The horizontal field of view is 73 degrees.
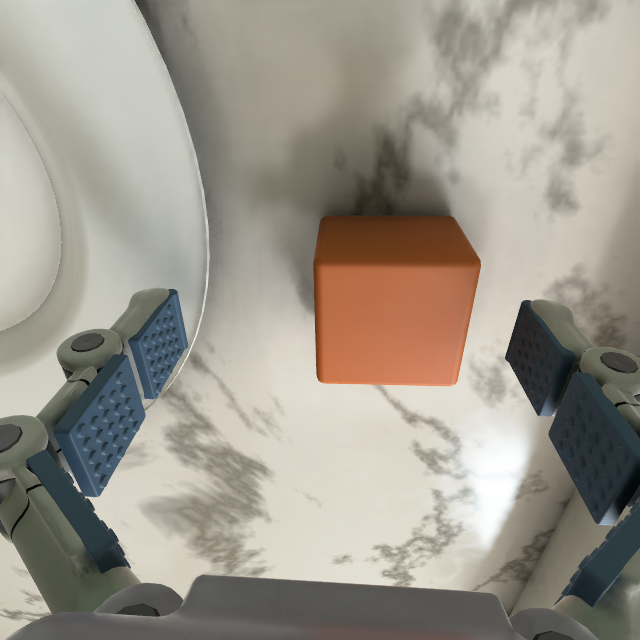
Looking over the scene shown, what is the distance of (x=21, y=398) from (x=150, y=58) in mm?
160

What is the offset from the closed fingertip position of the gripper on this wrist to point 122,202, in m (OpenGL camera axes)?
(-0.073, 0.040, -0.002)

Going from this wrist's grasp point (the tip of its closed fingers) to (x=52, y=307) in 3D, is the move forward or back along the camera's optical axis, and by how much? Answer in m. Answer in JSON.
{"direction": "forward", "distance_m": 0.038}

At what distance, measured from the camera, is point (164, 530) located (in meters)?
0.282

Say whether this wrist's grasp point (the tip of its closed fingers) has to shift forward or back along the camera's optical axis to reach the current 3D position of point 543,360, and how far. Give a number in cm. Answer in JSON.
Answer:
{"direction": "back", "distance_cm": 2.3}

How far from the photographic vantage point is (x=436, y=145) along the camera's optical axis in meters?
0.145

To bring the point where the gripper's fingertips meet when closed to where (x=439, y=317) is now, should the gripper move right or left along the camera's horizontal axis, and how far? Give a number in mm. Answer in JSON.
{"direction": "right", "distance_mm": 29}

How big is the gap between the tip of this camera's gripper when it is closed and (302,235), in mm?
44

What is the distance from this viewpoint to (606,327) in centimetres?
18.0

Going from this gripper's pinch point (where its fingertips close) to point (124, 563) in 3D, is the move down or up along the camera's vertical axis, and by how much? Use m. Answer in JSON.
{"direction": "down", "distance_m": 0.039}

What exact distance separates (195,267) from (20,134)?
7.3 cm

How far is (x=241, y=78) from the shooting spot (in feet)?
0.449

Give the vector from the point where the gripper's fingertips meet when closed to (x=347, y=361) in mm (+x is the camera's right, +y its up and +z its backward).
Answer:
(1, -13, -6)

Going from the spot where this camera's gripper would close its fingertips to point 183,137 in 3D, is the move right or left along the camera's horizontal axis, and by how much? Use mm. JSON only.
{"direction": "left", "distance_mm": 49}

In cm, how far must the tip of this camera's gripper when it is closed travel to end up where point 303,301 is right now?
4.4

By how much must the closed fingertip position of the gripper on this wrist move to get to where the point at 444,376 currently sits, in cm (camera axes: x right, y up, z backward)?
(3.5, -1.9, -0.8)

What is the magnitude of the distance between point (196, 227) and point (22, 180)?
7.0 centimetres

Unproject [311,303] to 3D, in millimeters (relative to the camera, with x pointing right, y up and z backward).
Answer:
(-4, 7, -181)

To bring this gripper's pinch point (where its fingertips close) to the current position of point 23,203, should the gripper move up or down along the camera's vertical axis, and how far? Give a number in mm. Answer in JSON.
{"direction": "up", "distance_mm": 44}

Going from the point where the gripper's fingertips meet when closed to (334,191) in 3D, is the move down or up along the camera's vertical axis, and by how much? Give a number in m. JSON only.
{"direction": "up", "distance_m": 0.047}
